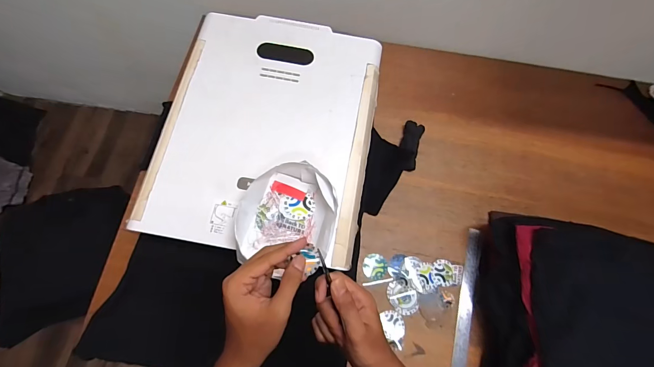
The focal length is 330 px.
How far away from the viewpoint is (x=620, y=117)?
0.892 meters

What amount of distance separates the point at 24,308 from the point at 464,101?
1.382m

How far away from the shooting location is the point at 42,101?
174.4cm

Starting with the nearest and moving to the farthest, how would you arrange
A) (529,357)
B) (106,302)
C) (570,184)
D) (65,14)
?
(529,357)
(106,302)
(570,184)
(65,14)

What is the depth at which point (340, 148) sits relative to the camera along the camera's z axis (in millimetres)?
636

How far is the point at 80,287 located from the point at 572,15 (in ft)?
5.461

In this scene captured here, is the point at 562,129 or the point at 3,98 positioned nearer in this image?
the point at 562,129

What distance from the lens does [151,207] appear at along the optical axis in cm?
58.3

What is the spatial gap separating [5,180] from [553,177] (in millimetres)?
2211

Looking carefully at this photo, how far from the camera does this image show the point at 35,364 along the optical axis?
1.302 metres

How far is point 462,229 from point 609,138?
1.659 ft

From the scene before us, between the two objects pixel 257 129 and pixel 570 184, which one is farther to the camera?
pixel 570 184

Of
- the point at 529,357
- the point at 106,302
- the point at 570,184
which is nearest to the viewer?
the point at 529,357

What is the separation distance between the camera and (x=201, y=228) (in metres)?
0.572

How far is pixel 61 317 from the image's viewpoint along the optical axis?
0.993 m

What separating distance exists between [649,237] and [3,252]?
5.530ft

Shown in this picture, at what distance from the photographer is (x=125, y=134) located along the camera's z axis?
170.5cm

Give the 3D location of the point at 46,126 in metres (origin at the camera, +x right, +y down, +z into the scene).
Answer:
(-1.523, -0.311, 1.719)

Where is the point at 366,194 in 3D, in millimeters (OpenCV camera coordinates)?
(92, 25, 782)

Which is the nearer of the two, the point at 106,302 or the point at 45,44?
the point at 106,302

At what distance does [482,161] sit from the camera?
830 millimetres

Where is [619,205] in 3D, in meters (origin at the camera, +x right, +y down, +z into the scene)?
(0.734, 0.054, 0.843)

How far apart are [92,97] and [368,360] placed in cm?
201.4
